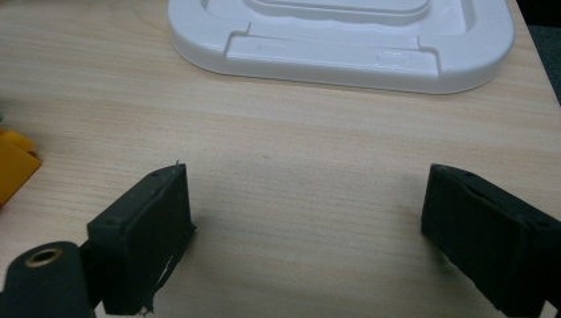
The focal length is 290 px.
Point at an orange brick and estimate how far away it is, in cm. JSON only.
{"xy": [13, 164], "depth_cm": 10.3}
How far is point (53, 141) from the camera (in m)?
0.12
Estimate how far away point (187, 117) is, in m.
0.12
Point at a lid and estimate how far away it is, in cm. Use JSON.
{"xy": [344, 40], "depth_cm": 13.9}
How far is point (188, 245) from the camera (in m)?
0.10
